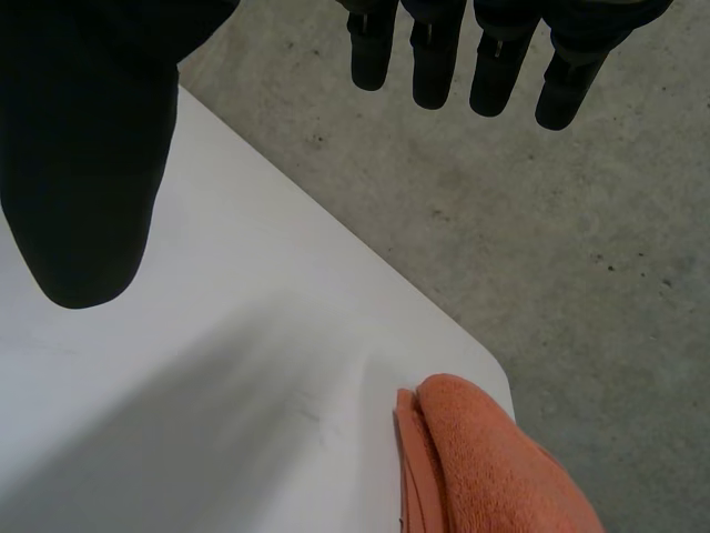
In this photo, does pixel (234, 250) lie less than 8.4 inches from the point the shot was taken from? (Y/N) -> N
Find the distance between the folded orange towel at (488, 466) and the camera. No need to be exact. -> 11 inches
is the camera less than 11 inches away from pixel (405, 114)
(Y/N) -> N
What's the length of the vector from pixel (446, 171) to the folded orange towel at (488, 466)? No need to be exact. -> 17 inches
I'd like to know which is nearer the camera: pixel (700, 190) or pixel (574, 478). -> pixel (700, 190)
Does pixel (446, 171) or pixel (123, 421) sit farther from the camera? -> pixel (446, 171)
